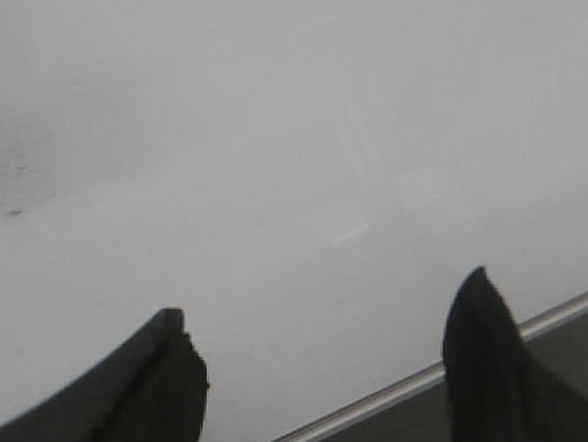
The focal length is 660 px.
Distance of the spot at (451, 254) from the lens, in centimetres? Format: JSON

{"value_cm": 41.6}

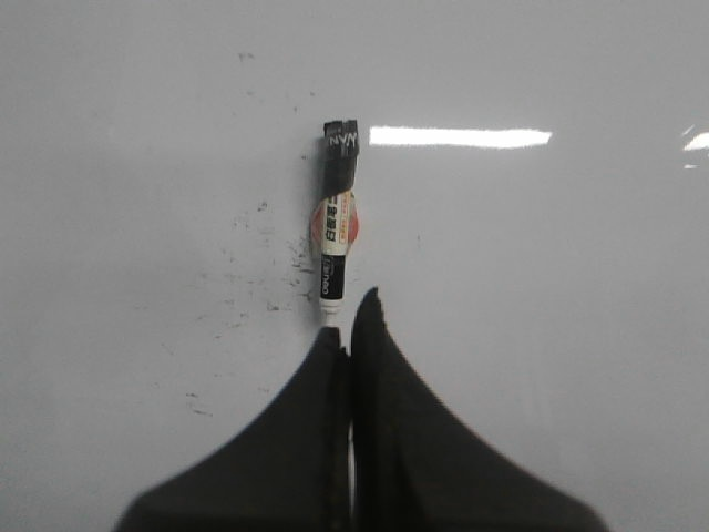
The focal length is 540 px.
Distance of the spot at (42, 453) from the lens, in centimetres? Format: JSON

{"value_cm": 36.3}

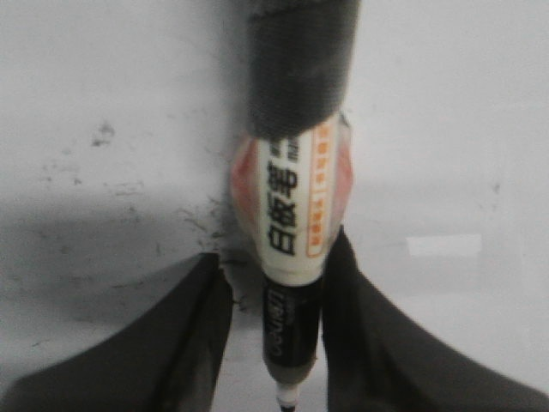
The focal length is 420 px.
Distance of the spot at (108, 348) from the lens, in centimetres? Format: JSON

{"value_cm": 7.3}

